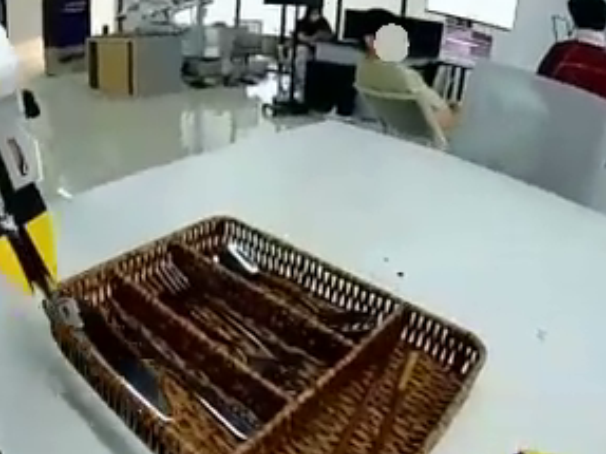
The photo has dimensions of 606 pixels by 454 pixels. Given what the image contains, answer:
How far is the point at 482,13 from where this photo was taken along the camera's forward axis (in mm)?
2730

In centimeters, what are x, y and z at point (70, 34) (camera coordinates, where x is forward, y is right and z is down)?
(547.7, -329.4, -291.6)

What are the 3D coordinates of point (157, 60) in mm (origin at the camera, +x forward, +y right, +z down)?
(4836, -1669, -2014)

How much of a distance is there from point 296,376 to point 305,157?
628mm

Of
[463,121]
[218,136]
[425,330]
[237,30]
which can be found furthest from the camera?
[237,30]

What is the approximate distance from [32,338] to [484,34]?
340.7 cm

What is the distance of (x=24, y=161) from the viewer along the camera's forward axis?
247 millimetres

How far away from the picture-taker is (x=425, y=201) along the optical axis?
795 mm

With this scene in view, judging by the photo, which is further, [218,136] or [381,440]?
[218,136]

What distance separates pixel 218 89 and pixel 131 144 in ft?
7.75

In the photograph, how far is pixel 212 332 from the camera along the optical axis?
0.42 metres

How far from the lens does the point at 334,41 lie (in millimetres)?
4656

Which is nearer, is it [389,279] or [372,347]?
[372,347]

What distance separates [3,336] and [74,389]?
0.12 metres

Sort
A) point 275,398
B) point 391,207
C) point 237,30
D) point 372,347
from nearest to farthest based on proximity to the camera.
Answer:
point 275,398 < point 372,347 < point 391,207 < point 237,30

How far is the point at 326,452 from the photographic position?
313 millimetres

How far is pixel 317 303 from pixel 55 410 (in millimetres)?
286

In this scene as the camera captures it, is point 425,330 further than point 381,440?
Yes

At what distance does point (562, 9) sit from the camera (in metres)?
4.30

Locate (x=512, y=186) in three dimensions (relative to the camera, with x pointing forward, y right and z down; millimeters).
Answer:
(948, 483, -98)

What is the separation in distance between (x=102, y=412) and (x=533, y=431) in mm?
392

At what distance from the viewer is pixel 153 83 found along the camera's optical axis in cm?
490.2

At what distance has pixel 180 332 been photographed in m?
0.37
